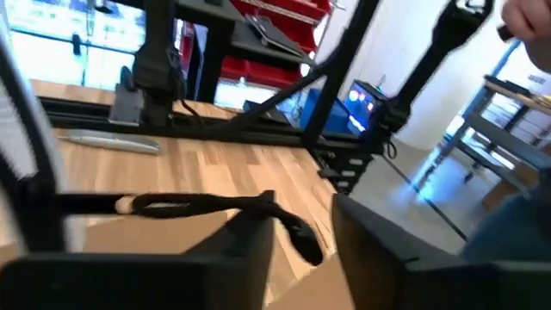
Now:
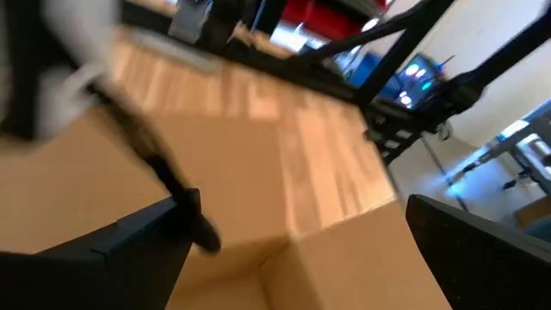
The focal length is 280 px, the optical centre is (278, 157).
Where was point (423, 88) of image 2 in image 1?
[367, 109]
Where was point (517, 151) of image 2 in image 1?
[465, 146]
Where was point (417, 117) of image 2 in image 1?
[363, 143]
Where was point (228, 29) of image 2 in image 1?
[166, 109]
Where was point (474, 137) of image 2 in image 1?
[426, 141]
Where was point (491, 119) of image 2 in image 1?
[433, 122]
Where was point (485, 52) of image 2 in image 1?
[409, 68]
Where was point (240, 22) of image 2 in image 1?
[177, 101]
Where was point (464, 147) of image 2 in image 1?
[419, 153]
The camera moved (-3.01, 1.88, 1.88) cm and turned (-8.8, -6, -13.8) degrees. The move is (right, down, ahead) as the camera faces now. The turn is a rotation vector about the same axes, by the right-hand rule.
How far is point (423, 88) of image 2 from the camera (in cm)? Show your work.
Match in image 1: (367, 109)
Lens distortion: small
With the camera's turn undone = (367, 109) rotated by (8.8, 6, 13.8) degrees = (419, 89)
Parallax in x = 419 − 423 = -4 px, too small to triangulate
Estimated depth ≈ 249.4 cm
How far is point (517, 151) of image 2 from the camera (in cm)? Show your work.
Match in image 1: (465, 146)
Lens distortion: small
With the camera's turn undone = (465, 146) rotated by (8.8, 6, 13.8) degrees = (514, 153)
Parallax in x = 514 − 517 = -3 px, too small to triangulate
Estimated depth ≈ 247.0 cm
